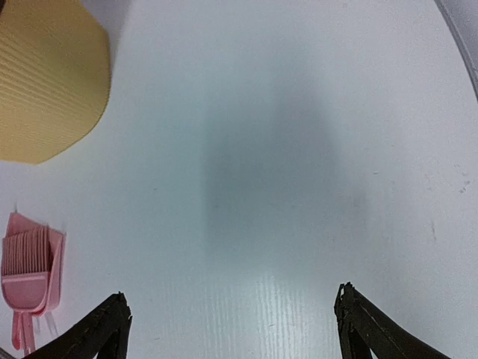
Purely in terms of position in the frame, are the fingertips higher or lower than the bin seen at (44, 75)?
Lower
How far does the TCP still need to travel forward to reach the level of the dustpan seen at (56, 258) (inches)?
5.4
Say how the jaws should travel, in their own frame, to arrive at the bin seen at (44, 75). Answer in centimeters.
17.5 left / 9.5 up / 14.8 forward
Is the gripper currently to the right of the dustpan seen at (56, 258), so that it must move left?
Yes
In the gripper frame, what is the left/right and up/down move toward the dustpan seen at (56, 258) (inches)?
9.0 left / 4.8 down
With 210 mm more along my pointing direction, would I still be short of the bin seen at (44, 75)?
No
